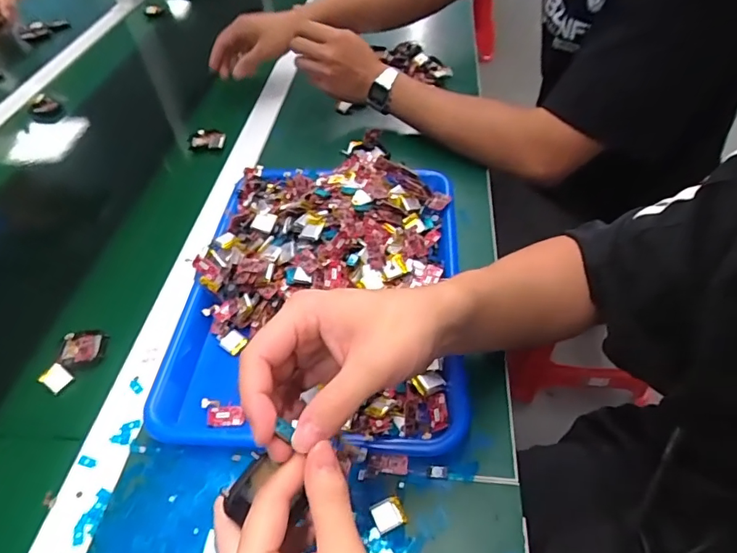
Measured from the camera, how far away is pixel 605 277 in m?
0.372

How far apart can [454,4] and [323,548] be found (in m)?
0.806

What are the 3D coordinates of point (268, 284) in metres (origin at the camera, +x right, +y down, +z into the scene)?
(-0.089, 0.007, 0.431)

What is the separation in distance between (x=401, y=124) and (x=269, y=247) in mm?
300

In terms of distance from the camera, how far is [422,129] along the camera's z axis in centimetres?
64.4

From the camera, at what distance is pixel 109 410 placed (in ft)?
1.336

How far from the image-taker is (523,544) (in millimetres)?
326

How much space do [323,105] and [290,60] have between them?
83 millimetres

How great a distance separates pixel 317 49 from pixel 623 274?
0.456 metres

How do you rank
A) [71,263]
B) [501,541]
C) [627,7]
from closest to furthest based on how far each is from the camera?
[501,541]
[627,7]
[71,263]

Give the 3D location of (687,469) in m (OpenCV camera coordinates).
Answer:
(0.270, 0.163, 0.408)

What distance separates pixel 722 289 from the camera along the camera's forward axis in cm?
33.9

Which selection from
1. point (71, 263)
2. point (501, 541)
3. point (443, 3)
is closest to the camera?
point (501, 541)

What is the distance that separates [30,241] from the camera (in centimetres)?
114.9

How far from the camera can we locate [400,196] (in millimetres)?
491

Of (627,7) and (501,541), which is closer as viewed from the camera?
(501,541)

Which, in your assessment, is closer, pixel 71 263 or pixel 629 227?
pixel 629 227

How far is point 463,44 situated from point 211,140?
0.485 m

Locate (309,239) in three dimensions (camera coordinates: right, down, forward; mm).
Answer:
(-55, -35, 447)

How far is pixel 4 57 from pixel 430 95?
0.894 m

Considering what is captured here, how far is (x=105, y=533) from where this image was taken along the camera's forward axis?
0.343 metres

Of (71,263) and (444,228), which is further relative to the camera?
(71,263)

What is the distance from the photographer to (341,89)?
24.69 inches
